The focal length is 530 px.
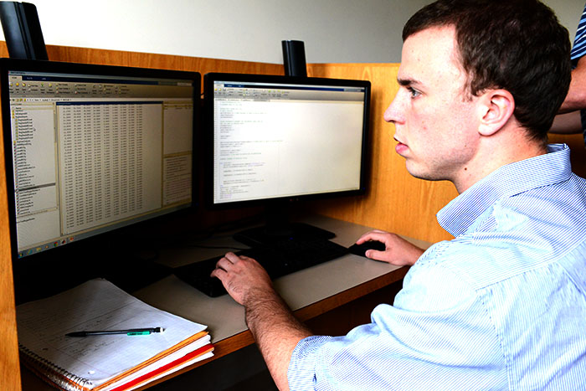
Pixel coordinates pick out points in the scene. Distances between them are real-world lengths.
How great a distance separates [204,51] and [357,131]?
0.76 metres

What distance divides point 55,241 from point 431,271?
0.72 m

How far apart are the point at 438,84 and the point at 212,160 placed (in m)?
0.70

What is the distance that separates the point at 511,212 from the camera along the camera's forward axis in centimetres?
77

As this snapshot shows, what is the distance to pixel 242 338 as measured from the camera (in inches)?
38.7

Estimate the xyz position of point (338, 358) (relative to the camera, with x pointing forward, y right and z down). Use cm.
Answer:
(77, 7, 24)

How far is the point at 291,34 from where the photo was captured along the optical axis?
2383 mm

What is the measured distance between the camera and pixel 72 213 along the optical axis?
107cm

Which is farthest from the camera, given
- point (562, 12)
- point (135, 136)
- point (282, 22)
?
point (562, 12)

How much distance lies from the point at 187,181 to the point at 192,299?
40 cm

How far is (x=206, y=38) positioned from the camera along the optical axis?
2068 mm

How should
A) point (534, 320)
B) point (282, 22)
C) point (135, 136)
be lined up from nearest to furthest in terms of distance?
1. point (534, 320)
2. point (135, 136)
3. point (282, 22)

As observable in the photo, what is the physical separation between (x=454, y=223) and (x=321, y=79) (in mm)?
729

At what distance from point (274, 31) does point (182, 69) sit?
892 millimetres

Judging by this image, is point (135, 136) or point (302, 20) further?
point (302, 20)

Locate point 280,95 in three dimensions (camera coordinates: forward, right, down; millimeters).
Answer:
(1489, -34, -280)

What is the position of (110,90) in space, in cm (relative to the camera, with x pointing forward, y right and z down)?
(111, -38, -22)

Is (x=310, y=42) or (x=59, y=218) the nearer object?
(x=59, y=218)

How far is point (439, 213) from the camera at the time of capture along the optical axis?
1.00m

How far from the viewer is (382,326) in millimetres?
765

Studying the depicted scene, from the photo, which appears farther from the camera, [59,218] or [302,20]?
[302,20]

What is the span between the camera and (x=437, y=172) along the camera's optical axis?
0.96 m

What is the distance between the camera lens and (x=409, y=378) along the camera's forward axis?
71 centimetres
